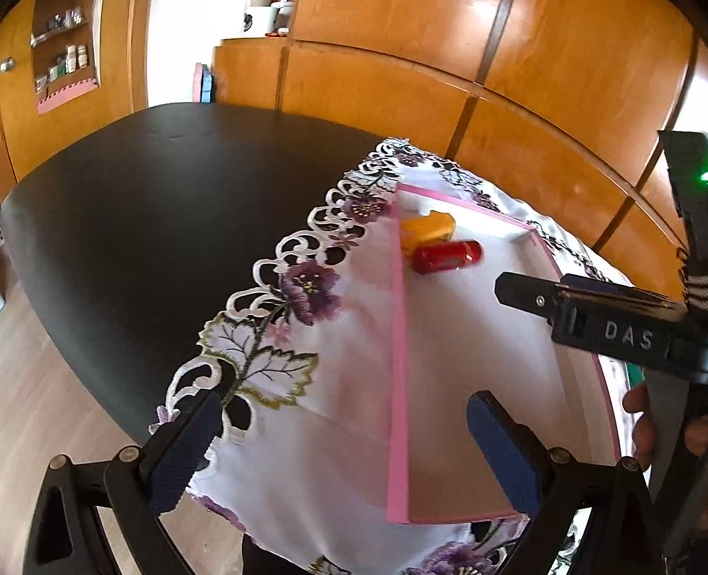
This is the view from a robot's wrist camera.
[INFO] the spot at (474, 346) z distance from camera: 8 in.
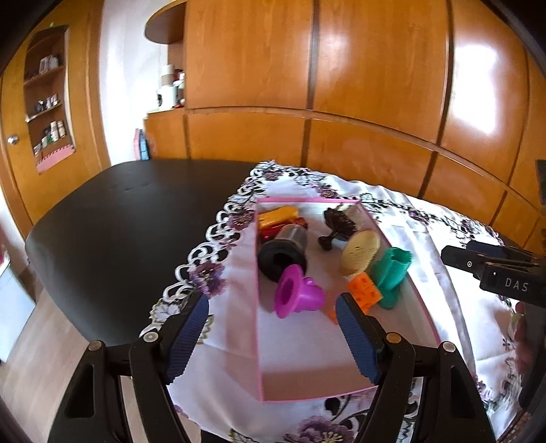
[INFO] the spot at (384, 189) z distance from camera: 19 in.
